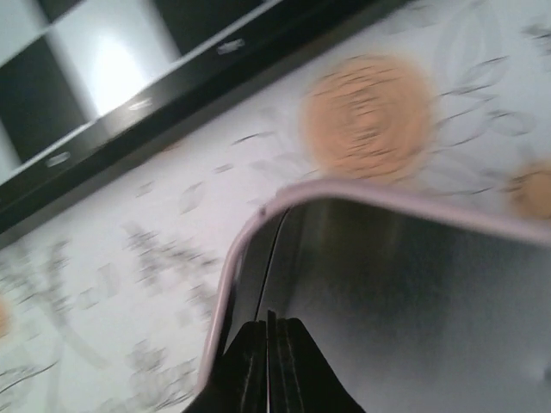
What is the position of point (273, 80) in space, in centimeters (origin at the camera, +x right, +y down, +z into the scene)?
(-0.1, -4.0, 11.7)

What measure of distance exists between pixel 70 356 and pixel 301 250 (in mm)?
100

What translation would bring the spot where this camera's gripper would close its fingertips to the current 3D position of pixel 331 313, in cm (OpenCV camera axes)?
(1.8, 0.0, 2.5)

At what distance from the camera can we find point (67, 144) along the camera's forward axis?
0.378 ft

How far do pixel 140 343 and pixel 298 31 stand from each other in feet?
0.383

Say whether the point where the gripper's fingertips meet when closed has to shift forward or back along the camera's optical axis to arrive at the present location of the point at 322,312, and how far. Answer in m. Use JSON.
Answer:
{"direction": "forward", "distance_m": 0.026}

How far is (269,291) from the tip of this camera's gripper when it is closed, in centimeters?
3.0

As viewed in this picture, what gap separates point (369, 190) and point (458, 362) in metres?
0.060

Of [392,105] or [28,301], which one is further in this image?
[28,301]

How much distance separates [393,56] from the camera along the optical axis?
0.363 feet

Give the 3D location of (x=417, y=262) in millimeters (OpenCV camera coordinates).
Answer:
(44, 17, 113)

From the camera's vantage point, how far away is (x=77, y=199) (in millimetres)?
130

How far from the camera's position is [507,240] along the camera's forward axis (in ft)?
0.354

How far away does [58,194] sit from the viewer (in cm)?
12.1

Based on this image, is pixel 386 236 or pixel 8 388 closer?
pixel 386 236

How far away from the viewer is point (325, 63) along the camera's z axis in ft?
0.375

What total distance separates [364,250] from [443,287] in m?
0.026

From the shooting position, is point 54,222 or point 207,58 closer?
point 207,58

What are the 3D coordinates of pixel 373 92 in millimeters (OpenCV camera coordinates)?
(29, -34, 112)

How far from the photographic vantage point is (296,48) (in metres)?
0.102

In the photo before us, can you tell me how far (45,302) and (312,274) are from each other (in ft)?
0.341

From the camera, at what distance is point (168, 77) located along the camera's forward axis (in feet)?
0.352

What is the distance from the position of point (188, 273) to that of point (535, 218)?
0.109 m

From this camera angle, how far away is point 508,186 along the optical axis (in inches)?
4.22

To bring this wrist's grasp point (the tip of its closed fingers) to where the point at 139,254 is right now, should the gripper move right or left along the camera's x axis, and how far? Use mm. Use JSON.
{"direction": "left", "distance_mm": 49}
